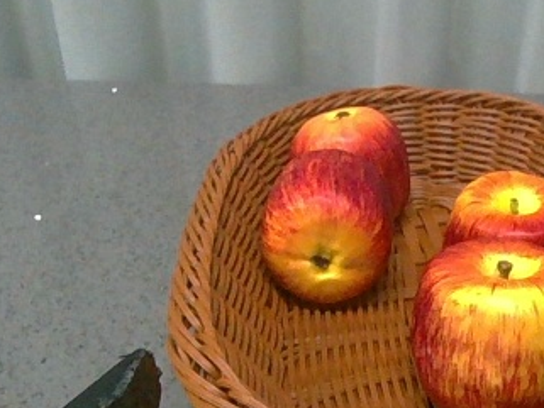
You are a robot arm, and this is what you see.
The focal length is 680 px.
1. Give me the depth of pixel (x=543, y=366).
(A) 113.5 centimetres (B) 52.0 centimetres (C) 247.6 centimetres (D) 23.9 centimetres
D
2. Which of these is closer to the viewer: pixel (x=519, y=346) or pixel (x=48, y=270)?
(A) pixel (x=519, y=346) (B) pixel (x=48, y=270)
A
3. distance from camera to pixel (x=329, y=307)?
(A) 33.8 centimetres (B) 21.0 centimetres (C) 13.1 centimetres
A
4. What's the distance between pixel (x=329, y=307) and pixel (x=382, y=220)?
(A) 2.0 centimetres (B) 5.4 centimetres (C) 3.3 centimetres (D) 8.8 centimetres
B
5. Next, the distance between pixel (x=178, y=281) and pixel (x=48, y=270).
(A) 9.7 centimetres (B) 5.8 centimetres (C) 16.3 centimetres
C
